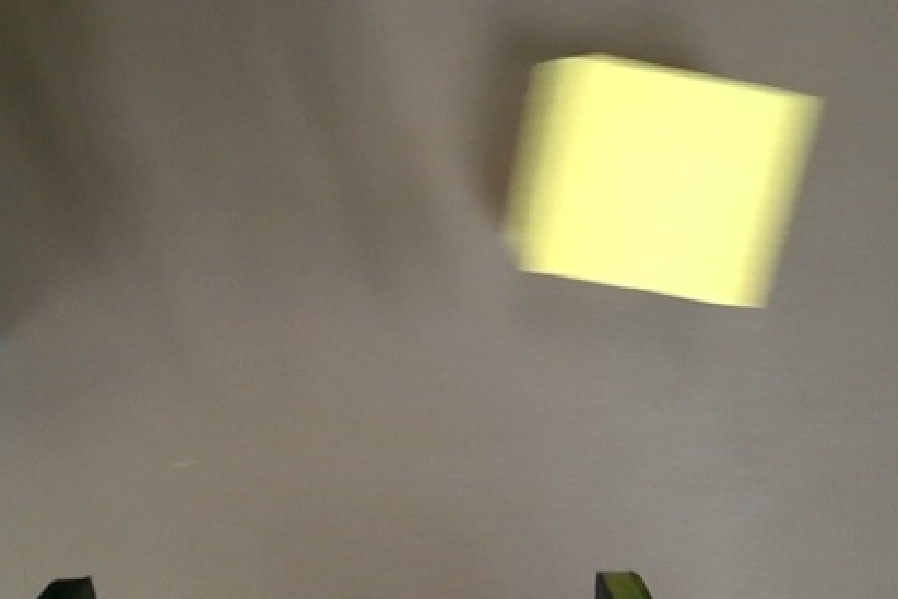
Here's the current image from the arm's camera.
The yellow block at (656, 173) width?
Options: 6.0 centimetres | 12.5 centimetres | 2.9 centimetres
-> 6.0 centimetres
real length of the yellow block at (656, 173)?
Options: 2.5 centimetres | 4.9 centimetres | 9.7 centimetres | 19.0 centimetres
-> 9.7 centimetres
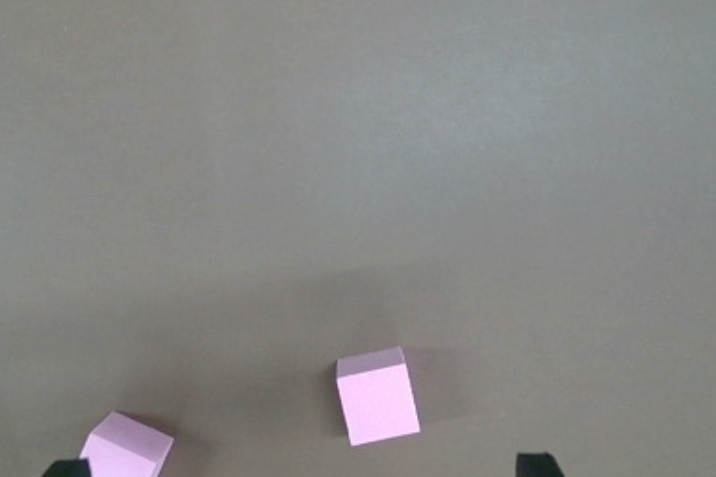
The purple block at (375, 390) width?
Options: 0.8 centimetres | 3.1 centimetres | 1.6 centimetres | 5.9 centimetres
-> 5.9 centimetres
